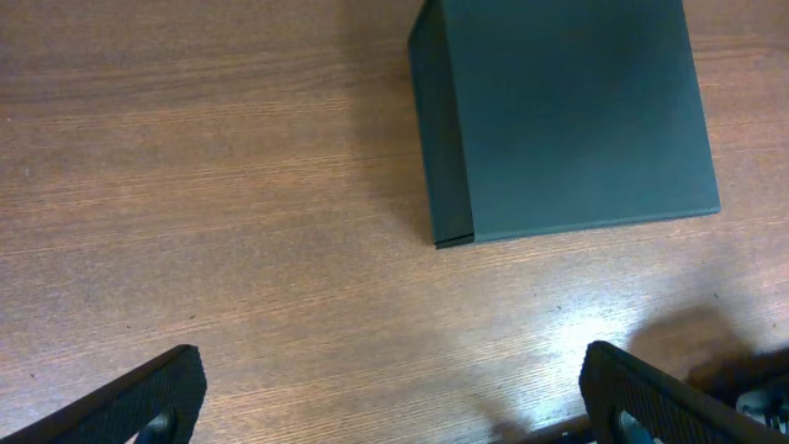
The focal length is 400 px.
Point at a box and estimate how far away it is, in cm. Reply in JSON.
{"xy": [562, 130], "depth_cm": 27.5}
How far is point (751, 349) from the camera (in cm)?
39.8
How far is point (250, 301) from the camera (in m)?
0.30
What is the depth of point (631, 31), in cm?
29.8
